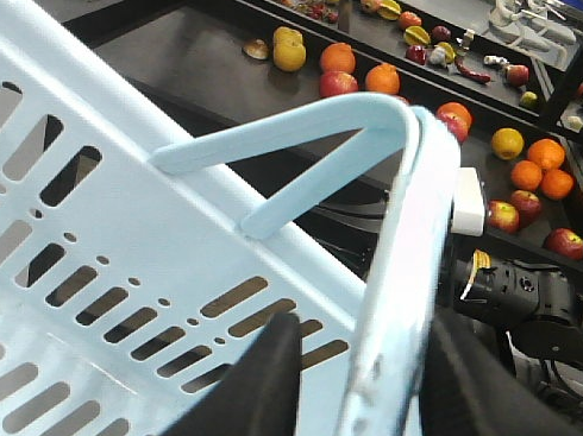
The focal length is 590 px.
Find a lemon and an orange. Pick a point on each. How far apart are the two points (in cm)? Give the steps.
Lemon: pixel (508, 144), depth ≈ 149.7 cm
Orange: pixel (547, 153), depth ≈ 151.1 cm
Difference in the image plane ≈ 10.6 cm
Depth difference = 151.1 - 149.7 = 1.4 cm
Straight-line distance = √(difference in the image plane² + depth difference²) = √(10.6² + 1.4²) = 10.7 cm
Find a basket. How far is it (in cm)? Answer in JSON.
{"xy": [145, 264], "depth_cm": 25.5}
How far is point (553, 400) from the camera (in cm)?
52.6
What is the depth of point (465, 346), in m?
0.10
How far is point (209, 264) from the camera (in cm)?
24.6
